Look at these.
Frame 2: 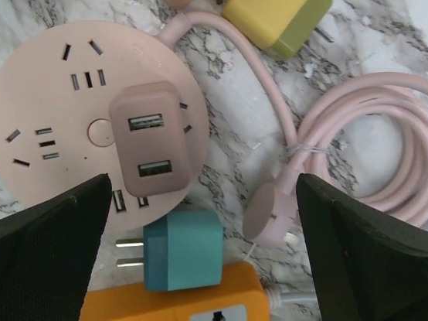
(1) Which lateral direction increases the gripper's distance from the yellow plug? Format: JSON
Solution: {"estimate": "left"}
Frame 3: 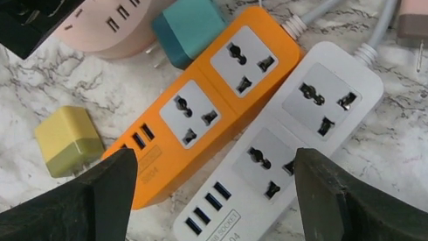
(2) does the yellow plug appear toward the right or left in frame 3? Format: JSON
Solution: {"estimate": "left"}
